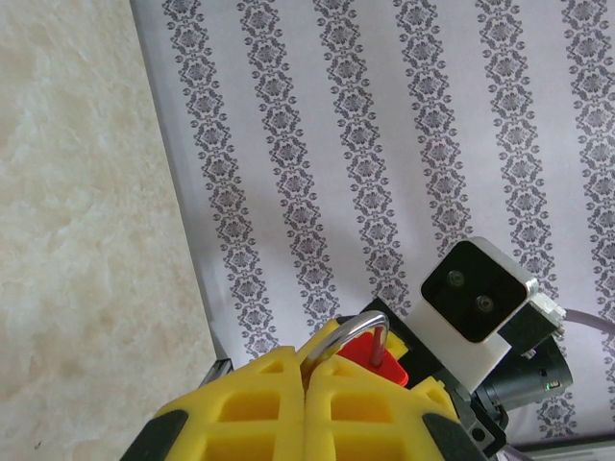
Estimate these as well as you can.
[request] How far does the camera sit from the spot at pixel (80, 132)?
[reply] Roughly 16.9 inches.
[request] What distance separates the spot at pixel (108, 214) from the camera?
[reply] The camera is 17.7 inches from the spot at pixel (108, 214).
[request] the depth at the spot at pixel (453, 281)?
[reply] It's roughly 7.6 inches from the lens.
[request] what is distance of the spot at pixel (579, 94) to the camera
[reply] Roughly 25.4 inches.
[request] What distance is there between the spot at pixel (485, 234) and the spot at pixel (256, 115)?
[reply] About 18.8 inches apart.
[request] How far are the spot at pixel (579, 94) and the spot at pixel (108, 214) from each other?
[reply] Looks like 30.3 inches.
